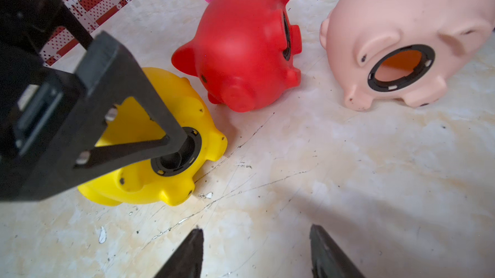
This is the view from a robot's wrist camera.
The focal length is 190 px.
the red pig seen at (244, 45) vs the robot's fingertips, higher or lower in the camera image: higher
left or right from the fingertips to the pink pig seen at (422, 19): right
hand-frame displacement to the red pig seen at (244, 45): 1.0 cm to the left, then 8.2 cm up, then 10.6 cm forward
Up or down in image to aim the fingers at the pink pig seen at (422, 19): up
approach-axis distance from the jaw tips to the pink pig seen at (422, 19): 8.3 cm
